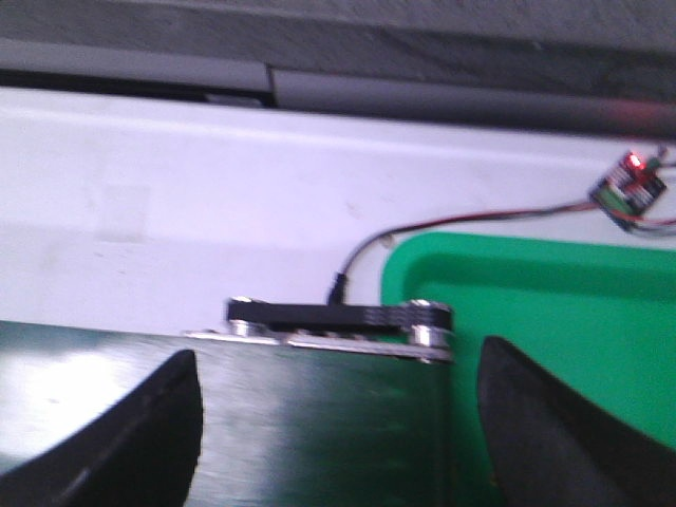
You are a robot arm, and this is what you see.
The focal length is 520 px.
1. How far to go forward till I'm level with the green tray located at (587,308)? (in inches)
7.6
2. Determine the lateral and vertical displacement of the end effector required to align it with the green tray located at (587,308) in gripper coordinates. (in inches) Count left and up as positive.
(-6.0, -3.2)
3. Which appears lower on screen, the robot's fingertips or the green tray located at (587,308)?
the robot's fingertips
